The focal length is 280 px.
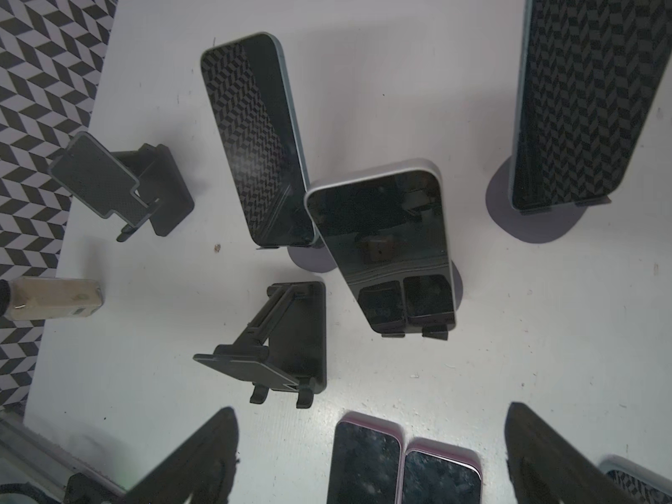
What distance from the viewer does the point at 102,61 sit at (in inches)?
21.69

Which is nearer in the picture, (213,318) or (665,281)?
(665,281)

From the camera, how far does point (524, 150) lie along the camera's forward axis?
0.172m

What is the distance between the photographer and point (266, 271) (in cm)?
35.2

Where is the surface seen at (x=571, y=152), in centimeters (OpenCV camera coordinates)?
(14.6, -5.8, 16.5)

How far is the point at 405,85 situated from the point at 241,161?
199 mm

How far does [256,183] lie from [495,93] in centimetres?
24.6

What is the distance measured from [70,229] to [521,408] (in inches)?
25.67

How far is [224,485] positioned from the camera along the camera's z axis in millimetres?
84

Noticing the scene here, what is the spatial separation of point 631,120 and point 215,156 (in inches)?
16.62

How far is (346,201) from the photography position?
14.2 cm

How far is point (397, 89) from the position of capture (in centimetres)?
31.7

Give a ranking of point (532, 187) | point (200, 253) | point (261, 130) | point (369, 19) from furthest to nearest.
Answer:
point (200, 253) > point (369, 19) > point (261, 130) > point (532, 187)

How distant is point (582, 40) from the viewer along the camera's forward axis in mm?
130

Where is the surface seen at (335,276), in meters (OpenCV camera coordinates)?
(0.002, 0.027, 0.317)

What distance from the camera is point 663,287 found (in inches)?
8.01

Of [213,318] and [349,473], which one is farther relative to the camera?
[213,318]

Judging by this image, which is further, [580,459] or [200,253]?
[200,253]

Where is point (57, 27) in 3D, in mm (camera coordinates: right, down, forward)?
(-438, -332, 507)

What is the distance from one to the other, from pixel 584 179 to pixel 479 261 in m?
0.105

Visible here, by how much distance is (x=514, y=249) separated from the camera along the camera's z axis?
0.250 m

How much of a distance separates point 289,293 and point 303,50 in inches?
11.49

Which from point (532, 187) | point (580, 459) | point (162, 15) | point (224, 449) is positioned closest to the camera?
point (580, 459)
